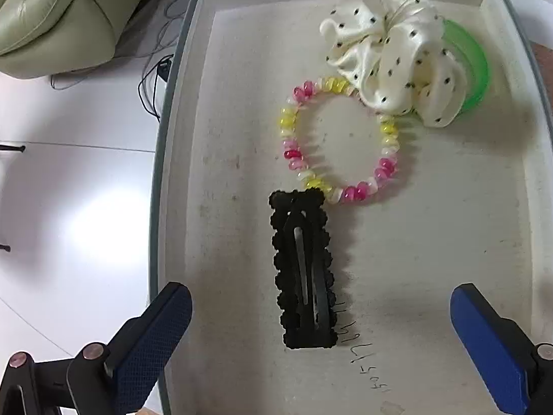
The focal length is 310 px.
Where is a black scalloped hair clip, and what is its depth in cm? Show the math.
Position in the image: (304, 279)
Opposite edges: (278, 271), (328, 267)
Size in the image = sqrt((328 - 278)^2 + (271 - 267)^2) = 50 px
Physical size: about 2.6 cm
Distance from the camera = focal length * physical size / size in the image = 310 * 2.6 / 50 = 16.1 cm
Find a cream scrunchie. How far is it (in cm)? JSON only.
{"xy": [374, 35], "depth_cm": 13.1}
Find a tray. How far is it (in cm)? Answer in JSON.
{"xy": [475, 206], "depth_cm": 15.9}
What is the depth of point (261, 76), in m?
0.185
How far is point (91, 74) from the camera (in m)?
0.905
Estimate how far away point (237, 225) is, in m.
0.168
